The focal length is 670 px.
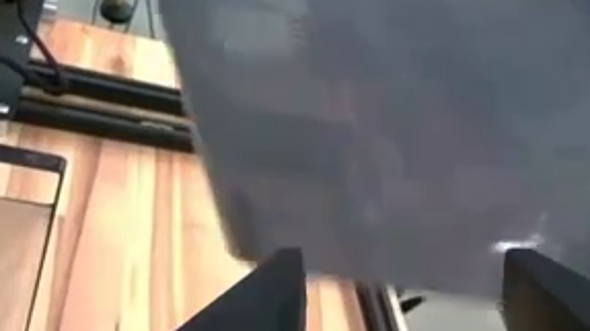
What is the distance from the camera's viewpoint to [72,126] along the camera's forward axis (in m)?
0.630

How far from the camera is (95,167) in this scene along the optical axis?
60.8 cm

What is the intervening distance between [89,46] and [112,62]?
0.110 feet

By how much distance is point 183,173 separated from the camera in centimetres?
64.8

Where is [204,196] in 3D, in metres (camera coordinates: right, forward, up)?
(-0.082, 0.632, -0.028)

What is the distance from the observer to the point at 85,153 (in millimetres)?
617

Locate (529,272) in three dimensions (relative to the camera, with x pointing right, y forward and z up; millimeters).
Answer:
(34, 97, -16)

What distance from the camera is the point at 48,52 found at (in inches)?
26.67

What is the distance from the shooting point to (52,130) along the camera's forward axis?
2.044 ft

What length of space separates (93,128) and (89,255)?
0.488 feet

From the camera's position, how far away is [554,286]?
0.291 feet

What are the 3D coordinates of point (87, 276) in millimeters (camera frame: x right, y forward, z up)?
(-154, 519, -83)

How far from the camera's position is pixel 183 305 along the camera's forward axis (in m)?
0.531

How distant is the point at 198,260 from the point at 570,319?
0.508 meters

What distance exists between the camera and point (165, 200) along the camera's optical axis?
611mm
